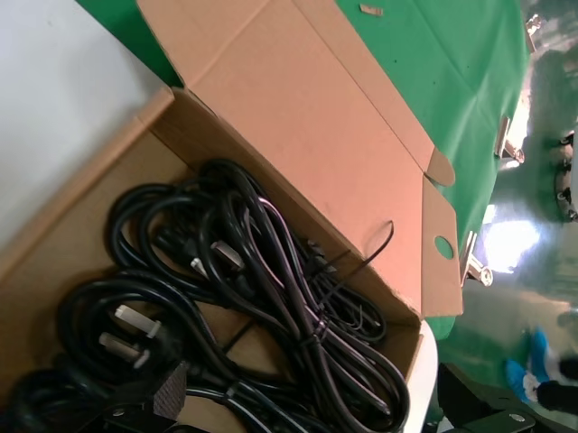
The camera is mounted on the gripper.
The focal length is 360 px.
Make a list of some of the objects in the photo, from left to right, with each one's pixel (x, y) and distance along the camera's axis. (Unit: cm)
black power cable: [215, 236], 18.4 cm
open cardboard box: [287, 91], 24.1 cm
green tablecloth: [460, 66], 46.6 cm
metal clip: [470, 266], 44.0 cm
metal clip: [503, 147], 51.7 cm

